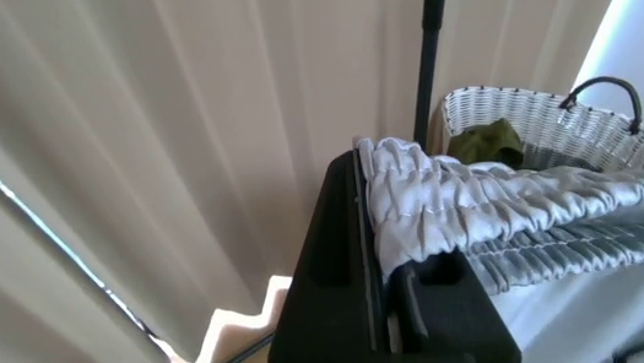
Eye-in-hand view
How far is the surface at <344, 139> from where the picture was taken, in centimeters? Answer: Estimated at 90.0 cm.
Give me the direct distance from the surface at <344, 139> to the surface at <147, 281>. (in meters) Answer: Approximately 0.495 m.
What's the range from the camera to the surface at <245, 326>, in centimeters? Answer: Approximately 108.3 cm.
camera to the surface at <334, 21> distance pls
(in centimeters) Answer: Looks like 71.4 cm.
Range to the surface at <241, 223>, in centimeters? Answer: It's 88.8 cm away.
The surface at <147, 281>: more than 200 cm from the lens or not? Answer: No.
